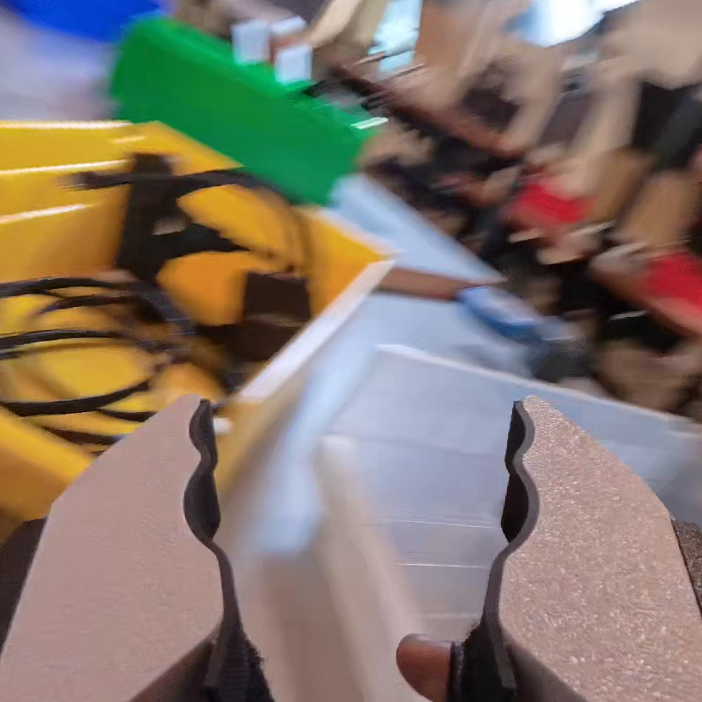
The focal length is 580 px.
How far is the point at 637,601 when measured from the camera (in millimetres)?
71

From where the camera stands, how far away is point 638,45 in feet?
15.731

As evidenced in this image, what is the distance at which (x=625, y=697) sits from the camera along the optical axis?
5.9 cm

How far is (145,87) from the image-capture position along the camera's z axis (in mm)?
665

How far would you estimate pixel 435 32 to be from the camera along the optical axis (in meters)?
2.705

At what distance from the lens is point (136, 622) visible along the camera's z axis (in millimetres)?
69

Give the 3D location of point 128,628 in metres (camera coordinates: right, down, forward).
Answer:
(-0.028, 0.035, 0.068)

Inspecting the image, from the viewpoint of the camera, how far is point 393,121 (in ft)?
8.857

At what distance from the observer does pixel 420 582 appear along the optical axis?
299 mm

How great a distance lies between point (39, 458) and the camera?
203 millimetres

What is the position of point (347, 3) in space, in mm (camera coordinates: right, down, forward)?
(-3, -482, 912)
